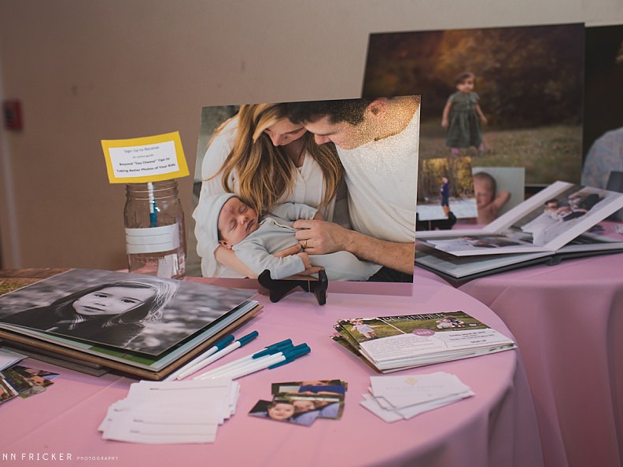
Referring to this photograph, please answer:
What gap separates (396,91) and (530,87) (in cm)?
41

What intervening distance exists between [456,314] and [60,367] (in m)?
0.60

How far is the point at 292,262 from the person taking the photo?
1016 mm

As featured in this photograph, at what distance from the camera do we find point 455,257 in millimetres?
1296

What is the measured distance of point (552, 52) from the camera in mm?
1717

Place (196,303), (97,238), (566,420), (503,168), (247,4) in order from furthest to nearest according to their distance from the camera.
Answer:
(97,238) → (247,4) → (503,168) → (566,420) → (196,303)

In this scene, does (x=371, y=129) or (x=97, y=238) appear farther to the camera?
(x=97, y=238)

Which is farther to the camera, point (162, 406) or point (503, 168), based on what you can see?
point (503, 168)

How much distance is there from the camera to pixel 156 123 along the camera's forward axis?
218 centimetres

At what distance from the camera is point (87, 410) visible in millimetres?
684

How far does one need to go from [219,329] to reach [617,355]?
31.7 inches

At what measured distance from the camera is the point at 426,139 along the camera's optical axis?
1820 mm

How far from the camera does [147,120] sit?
2.19 m

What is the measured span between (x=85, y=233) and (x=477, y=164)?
160cm

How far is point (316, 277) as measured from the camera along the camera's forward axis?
3.36ft

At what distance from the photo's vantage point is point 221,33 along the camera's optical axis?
204 cm

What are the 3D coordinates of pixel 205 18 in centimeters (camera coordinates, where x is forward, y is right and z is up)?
(204, -38, 77)

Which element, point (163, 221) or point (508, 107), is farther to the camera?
point (508, 107)

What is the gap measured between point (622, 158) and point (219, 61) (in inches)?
53.9

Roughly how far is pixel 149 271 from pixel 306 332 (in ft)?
1.36

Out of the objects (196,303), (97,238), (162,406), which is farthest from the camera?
(97,238)

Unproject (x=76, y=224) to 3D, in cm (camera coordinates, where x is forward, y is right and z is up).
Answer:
(238, -99, 4)

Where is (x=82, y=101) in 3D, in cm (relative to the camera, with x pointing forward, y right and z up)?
(226, -91, 53)
